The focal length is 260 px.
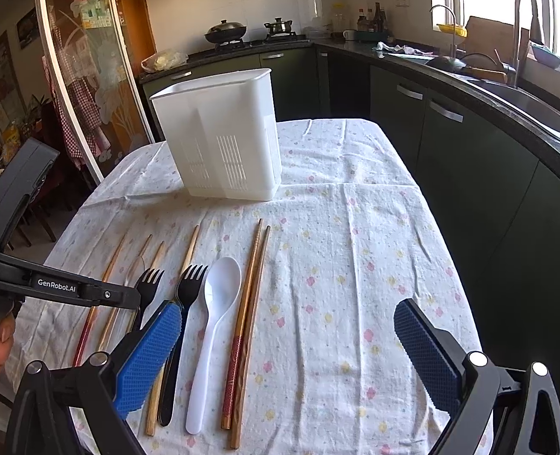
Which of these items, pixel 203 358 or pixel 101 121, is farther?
pixel 101 121

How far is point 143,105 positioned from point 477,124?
197.5 cm

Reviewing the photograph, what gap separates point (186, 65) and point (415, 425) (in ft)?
6.62

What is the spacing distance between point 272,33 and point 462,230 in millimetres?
1920

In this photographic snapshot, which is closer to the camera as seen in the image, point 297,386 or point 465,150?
point 297,386

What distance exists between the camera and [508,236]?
406 millimetres

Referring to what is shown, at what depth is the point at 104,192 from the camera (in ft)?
1.45

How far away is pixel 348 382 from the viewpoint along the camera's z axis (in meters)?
0.17

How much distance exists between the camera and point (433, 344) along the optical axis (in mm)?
72

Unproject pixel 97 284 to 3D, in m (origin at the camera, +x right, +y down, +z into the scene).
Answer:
(-0.133, 0.041, 0.155)

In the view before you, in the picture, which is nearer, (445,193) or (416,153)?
(445,193)

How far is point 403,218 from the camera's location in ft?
0.93

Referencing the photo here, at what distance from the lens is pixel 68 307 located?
245mm

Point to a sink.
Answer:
(542, 113)

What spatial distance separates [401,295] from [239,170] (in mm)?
226

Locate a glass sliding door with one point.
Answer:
(86, 79)

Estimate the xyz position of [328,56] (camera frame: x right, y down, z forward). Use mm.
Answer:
(287, -1040, 1335)

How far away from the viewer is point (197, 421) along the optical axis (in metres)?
0.15

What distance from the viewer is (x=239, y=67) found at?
1.58 metres
